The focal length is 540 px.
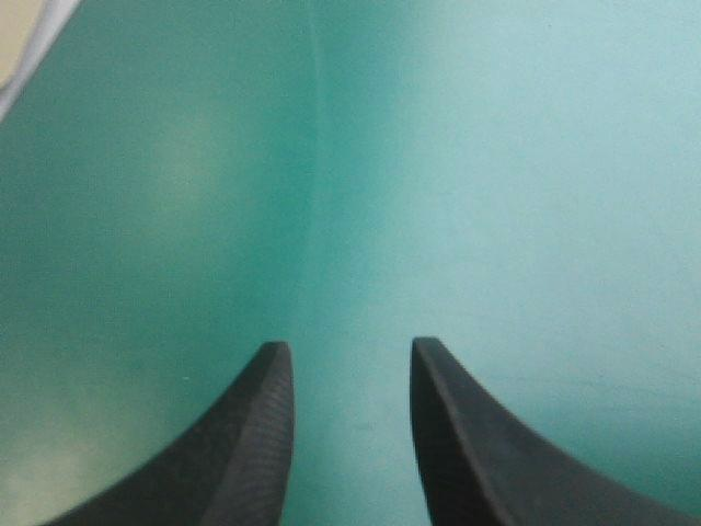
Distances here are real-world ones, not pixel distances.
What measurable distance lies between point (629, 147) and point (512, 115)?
74 mm

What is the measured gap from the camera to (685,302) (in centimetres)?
29.9

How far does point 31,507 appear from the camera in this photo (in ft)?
0.759

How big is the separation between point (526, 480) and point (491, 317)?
8.89 inches

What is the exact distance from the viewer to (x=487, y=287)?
11.48 inches

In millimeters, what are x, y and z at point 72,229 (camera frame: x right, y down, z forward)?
(-143, -3, 285)

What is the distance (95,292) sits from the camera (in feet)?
0.894

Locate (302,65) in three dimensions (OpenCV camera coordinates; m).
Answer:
(-0.027, -0.108, 0.344)

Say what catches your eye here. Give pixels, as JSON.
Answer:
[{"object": "pale strip", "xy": [23, 43]}]

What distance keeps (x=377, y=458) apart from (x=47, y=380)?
15.7 cm

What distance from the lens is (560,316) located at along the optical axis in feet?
0.948

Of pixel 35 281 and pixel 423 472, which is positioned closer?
pixel 423 472

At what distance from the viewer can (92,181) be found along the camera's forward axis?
0.978 ft

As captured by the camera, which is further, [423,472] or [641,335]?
[641,335]

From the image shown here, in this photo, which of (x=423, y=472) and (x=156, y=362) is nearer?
(x=423, y=472)

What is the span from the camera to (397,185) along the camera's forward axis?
12.32 inches

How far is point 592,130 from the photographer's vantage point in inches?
13.35

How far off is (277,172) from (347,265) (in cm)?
6.9
